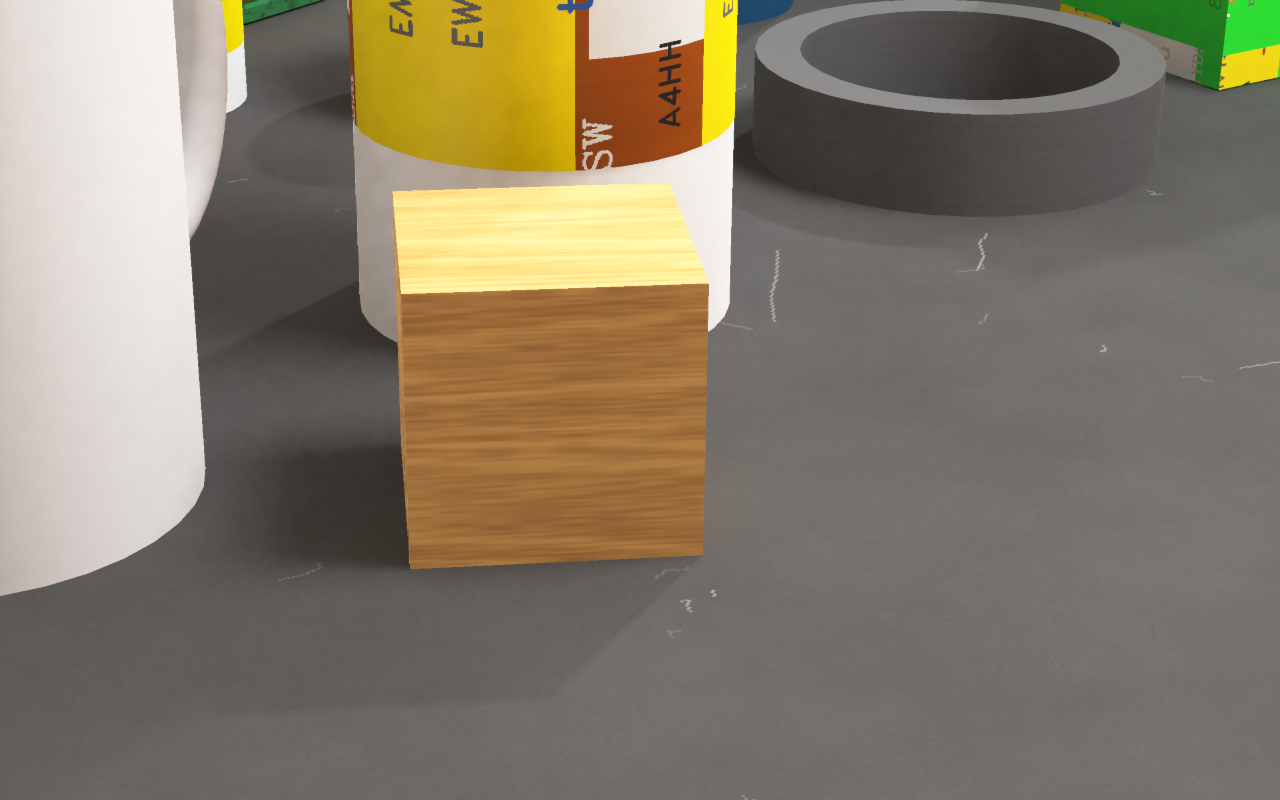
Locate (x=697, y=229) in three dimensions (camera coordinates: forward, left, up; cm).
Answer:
(47.7, -1.1, 3.3)

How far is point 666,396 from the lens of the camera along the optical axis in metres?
0.39

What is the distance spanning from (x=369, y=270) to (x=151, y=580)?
111mm

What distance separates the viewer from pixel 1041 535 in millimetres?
411

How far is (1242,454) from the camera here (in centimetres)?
44.0

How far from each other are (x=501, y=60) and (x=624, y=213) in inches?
2.04

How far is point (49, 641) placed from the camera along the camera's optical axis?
37.6cm

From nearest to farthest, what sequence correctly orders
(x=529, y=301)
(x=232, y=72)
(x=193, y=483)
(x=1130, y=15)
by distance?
(x=529, y=301), (x=193, y=483), (x=232, y=72), (x=1130, y=15)

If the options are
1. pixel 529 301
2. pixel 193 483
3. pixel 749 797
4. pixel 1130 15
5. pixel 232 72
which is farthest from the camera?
pixel 1130 15

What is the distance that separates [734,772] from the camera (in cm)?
34.4

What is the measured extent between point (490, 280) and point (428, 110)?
83mm

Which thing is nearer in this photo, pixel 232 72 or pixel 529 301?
pixel 529 301

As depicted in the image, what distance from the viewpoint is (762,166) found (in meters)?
0.58

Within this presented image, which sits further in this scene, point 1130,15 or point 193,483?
point 1130,15

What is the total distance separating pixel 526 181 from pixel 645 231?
0.06 metres

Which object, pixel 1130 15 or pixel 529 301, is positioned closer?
pixel 529 301

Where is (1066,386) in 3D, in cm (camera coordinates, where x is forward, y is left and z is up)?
(46.7, -8.1, 0.3)

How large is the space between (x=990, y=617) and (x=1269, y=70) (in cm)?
31.2

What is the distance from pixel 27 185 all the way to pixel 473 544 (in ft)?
0.30

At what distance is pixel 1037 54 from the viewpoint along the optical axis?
0.62m

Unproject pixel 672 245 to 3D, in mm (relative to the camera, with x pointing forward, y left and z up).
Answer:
(399, -5, 25)

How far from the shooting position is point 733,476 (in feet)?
1.41

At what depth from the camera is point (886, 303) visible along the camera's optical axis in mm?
505
